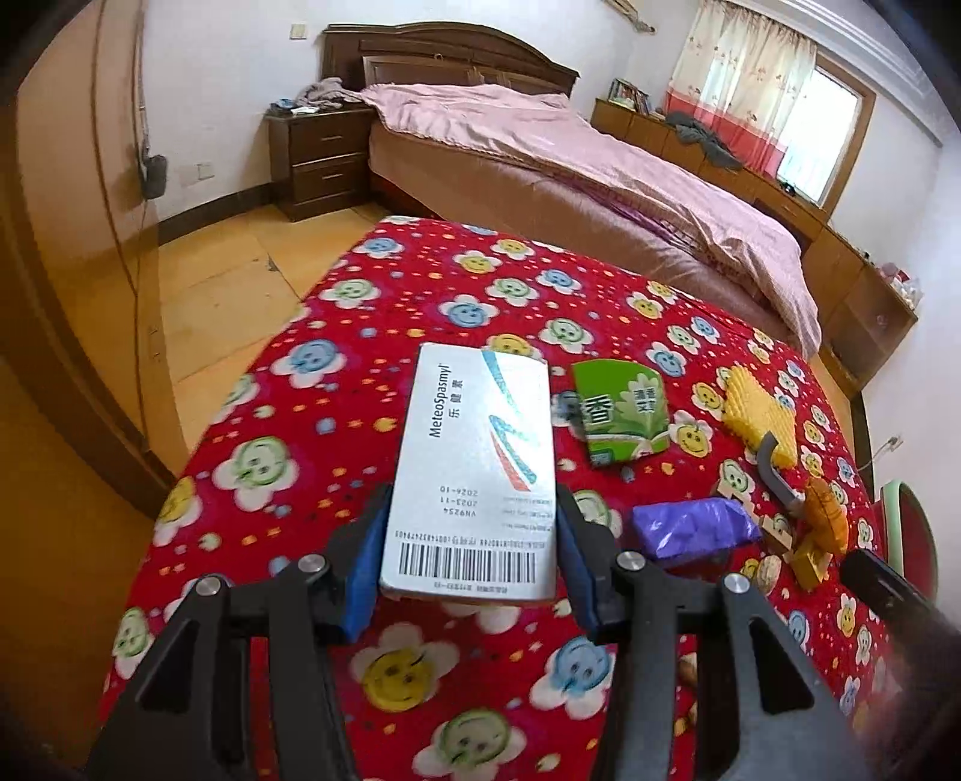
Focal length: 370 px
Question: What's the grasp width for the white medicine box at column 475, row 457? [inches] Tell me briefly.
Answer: Close to 1.9 inches.

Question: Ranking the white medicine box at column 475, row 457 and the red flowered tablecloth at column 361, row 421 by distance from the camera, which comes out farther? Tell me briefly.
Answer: Probably the red flowered tablecloth.

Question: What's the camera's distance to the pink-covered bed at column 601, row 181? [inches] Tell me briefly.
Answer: It's about 34.4 inches away.

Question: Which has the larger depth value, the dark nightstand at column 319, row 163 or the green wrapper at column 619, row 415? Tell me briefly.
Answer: The dark nightstand is deeper.

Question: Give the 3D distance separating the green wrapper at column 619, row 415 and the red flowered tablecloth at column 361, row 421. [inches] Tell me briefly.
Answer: approx 5.4 inches

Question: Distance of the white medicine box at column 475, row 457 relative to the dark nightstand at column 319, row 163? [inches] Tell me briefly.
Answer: I get 67.5 inches.

